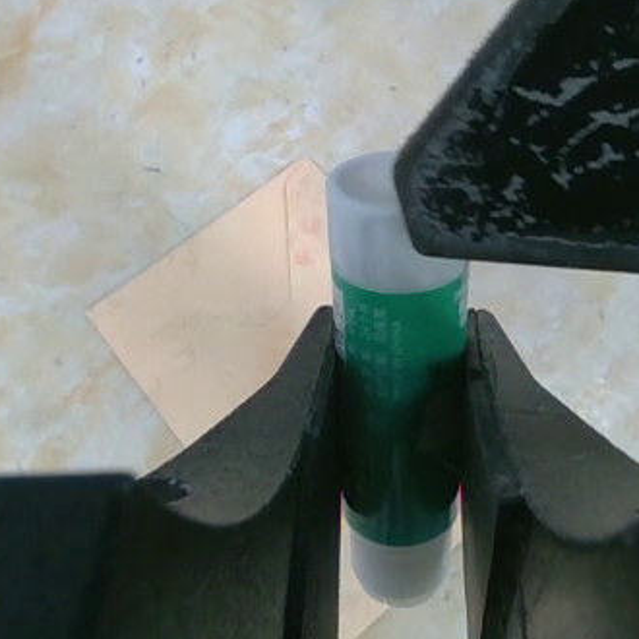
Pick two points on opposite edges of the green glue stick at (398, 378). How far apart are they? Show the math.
Actual span ≈ 1.7 cm
Endpoints: (341, 382), (461, 375)
Span in pixels = √((461 − 341)² + (382 − 375)²) = 120 px
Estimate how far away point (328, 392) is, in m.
0.112
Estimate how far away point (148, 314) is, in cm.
33.6
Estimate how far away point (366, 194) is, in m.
0.107
